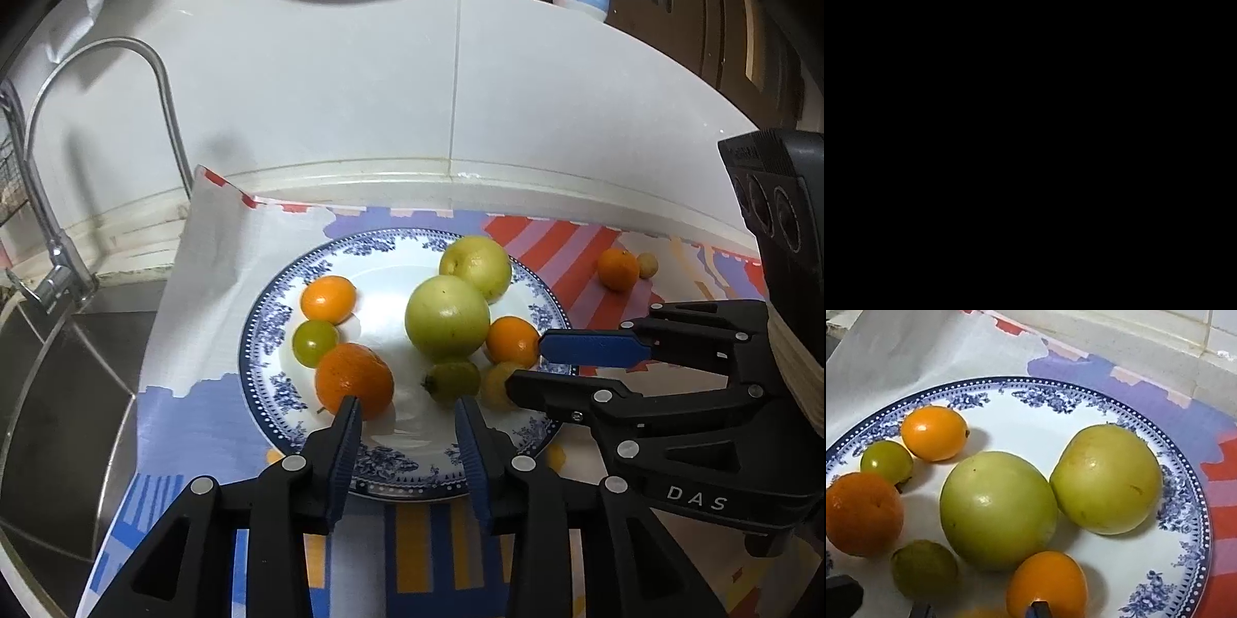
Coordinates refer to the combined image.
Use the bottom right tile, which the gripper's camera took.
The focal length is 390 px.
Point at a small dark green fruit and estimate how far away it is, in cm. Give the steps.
Location: (924, 569)
Endpoints: (893, 576), (959, 565)
Apparent size = sqrt((959 - 893)^2 + (576 - 565)^2) = 67 px
Real size ≈ 2.7 cm
Distance from the camera = focal length * real size / apparent size = 390 * 2.7 / 67 = 15.7 cm
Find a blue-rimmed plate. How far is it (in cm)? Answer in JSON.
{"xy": [1183, 580], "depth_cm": 14.7}
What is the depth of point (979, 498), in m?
0.151
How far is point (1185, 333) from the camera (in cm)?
21.6
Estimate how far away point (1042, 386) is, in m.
0.252
